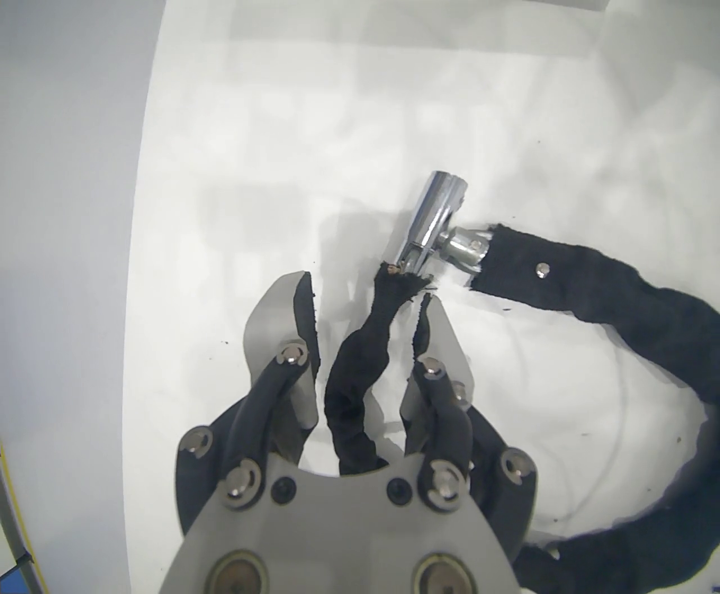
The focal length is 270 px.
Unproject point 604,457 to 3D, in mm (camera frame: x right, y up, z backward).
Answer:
(136, -81, -129)

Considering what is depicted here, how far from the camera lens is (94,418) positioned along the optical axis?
23.5 centimetres

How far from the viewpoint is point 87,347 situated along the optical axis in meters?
0.22

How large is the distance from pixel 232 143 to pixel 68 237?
6.46 inches

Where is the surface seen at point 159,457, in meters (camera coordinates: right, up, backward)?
(-0.166, -0.139, -0.232)

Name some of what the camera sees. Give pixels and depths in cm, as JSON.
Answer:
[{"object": "chrome lock cylinder", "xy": [436, 217], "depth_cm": 12.3}]

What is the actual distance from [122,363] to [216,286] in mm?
132

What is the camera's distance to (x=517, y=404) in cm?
13.9

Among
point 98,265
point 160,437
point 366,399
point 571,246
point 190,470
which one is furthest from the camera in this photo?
point 160,437

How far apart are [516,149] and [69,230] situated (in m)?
0.32

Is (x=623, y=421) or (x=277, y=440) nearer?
(x=277, y=440)

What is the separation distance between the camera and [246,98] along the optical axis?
16.2 centimetres

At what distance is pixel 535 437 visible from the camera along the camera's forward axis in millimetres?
138

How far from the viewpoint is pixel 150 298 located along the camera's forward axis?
0.21m

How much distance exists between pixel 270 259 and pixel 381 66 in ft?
0.41

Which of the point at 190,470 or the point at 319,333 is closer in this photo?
the point at 190,470

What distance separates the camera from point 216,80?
0.545ft

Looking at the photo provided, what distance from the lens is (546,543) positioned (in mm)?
142
